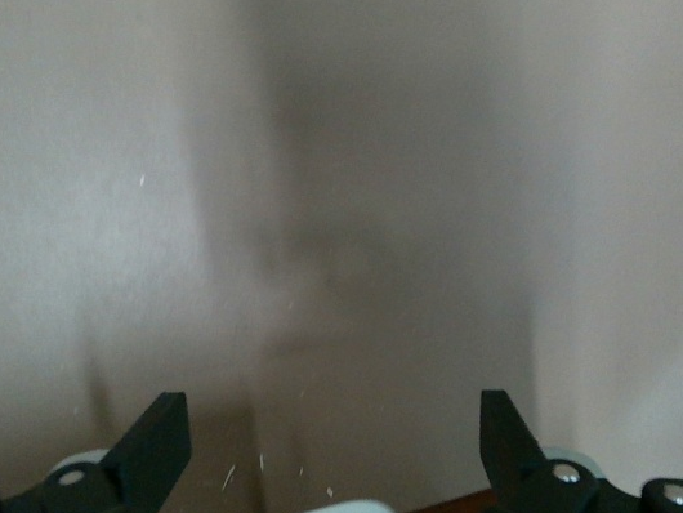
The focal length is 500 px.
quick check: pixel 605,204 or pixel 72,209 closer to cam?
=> Pixel 72,209.
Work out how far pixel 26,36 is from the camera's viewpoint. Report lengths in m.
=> 0.233m.
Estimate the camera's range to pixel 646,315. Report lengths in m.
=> 0.342m.
